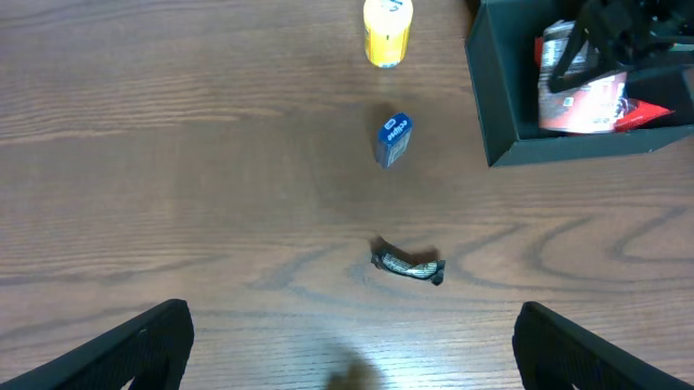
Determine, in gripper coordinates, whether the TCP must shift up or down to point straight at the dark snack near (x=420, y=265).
down

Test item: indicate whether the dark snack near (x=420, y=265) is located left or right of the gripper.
right

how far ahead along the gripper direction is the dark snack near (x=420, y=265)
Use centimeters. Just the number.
23.9

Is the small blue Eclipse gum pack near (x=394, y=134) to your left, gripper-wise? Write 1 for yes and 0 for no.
0

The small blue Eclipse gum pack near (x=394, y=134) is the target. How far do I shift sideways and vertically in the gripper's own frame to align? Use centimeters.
right: 4.7 / down: 3.4

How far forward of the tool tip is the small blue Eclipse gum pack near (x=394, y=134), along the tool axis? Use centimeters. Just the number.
29.1

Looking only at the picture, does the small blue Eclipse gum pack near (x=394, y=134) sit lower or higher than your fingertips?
higher

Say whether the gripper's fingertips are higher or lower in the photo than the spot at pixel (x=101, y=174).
lower

